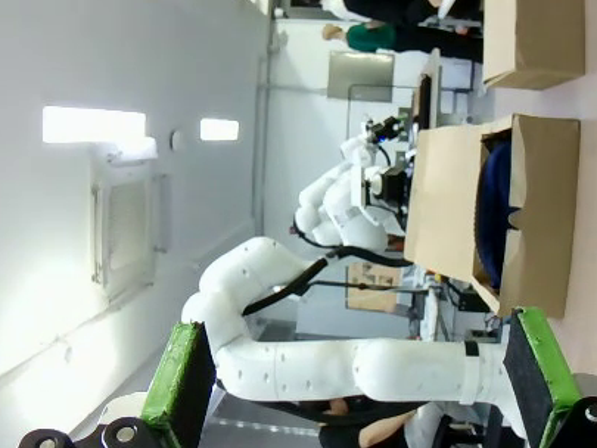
What depth does the camera see point (11, 221) at? -> 1.96m
What depth does the camera see point (2, 319) at? -> 1.91m
What depth does the camera see point (155, 162) at? -> 3.29m
What depth does the camera see point (0, 351) at? -> 1.90m
What depth does the camera see point (127, 123) at? -> 2.90m
What depth does the camera see point (457, 333) at? -> 2.54m
What is the distance between the camera and point (118, 289)? -> 2.88m
Distance from point (457, 333) to point (155, 162)? -> 2.06m
